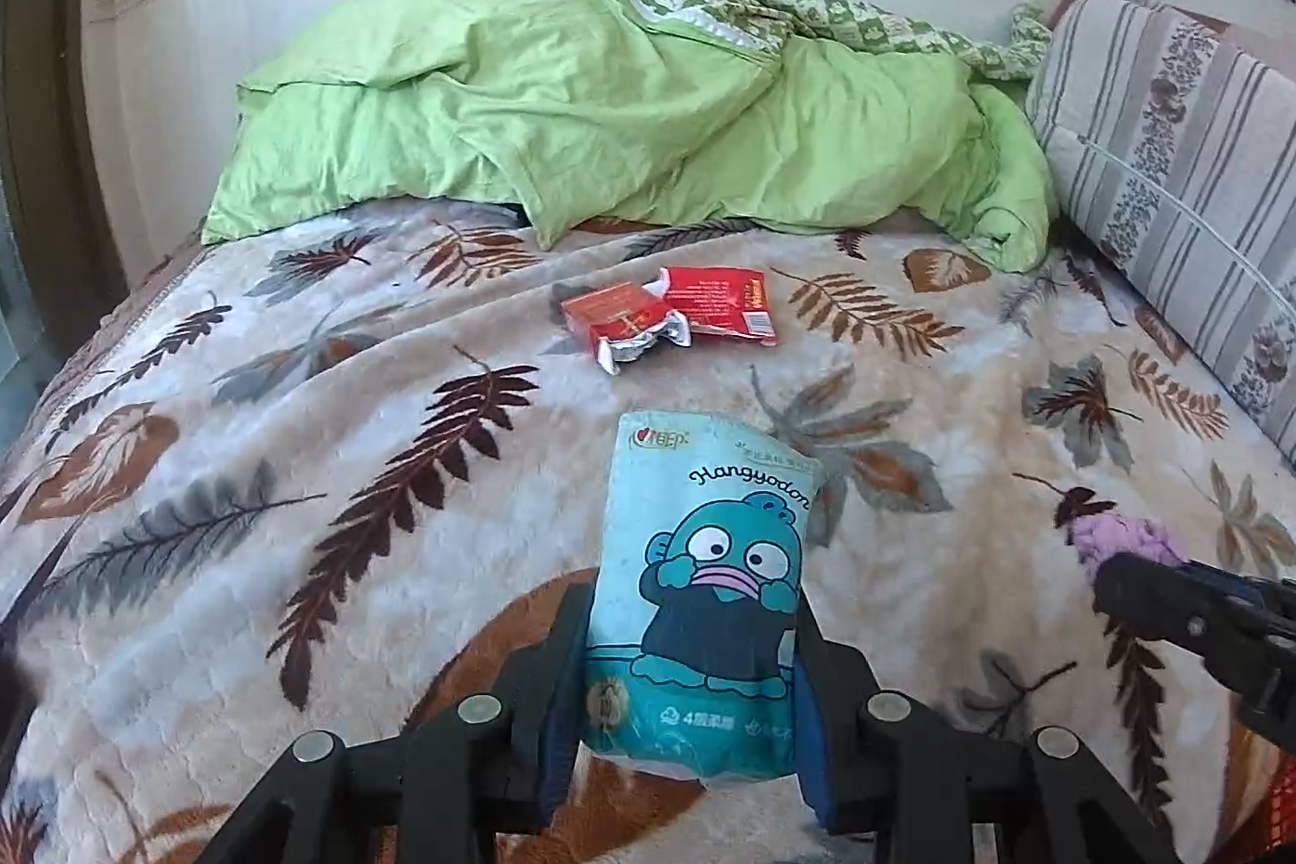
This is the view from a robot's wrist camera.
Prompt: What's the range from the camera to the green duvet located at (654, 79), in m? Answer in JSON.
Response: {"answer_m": 0.504}

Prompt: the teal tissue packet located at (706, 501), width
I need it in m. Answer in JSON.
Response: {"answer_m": 0.037}

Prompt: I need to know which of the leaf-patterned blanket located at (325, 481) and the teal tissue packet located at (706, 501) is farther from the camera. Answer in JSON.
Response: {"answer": "leaf-patterned blanket"}

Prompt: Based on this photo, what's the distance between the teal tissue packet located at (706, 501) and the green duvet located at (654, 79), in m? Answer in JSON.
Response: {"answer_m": 0.562}

